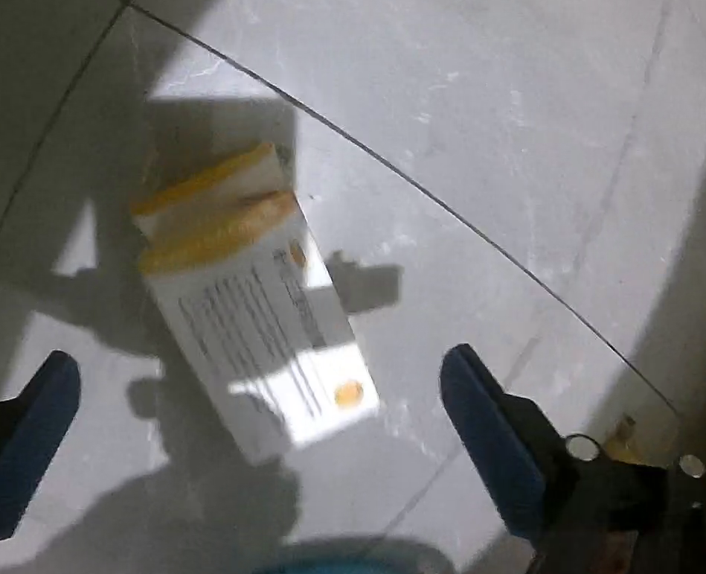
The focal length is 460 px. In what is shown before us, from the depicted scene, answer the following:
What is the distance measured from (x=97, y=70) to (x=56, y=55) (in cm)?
2.3

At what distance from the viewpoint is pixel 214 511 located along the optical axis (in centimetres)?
25.8

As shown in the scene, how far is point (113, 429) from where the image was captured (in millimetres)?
224

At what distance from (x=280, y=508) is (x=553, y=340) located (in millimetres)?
208

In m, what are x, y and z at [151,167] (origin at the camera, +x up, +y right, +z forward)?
(0.055, -0.092, 0.191)

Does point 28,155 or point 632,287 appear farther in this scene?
point 632,287

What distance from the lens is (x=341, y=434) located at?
0.263 meters

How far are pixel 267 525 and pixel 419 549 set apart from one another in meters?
0.127

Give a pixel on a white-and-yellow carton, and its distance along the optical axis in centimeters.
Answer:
[255,304], 19.1 centimeters

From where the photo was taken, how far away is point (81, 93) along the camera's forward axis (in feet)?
0.562

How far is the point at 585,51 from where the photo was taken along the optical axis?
0.244 metres

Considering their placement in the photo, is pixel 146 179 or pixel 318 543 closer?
pixel 146 179

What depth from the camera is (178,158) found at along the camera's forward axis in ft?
0.637

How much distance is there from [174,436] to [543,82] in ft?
0.973

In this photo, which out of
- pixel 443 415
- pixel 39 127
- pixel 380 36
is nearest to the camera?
pixel 39 127

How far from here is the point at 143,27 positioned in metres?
0.171

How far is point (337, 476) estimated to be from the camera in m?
0.272

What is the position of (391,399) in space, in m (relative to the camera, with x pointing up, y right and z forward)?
(-0.066, 0.024, 0.265)
